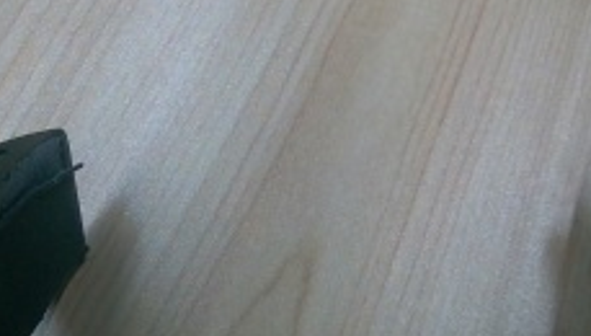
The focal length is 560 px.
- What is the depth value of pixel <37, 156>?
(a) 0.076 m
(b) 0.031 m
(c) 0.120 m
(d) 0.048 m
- (a) 0.076 m
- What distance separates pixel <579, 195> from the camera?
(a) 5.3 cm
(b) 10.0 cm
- (b) 10.0 cm
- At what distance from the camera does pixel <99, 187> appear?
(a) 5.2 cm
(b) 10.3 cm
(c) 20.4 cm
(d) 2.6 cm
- (b) 10.3 cm
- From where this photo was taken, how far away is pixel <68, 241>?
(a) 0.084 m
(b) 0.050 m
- (a) 0.084 m
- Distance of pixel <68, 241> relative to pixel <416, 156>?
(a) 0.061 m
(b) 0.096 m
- (a) 0.061 m
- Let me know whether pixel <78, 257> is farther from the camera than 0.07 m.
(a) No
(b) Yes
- (b) Yes
